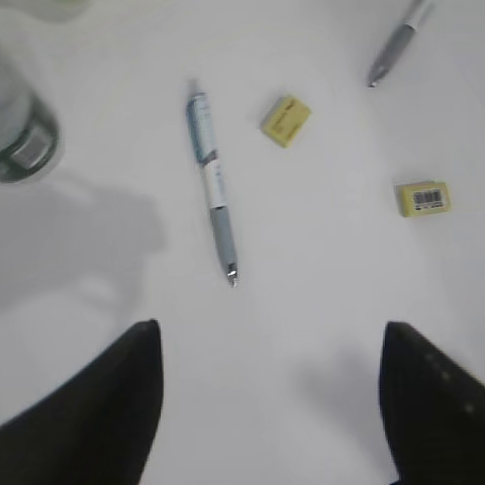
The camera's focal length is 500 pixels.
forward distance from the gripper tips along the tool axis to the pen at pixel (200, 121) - 24.1 centimeters
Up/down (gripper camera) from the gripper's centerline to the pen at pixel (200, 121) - up
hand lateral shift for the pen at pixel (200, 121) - left: 4.4 centimeters
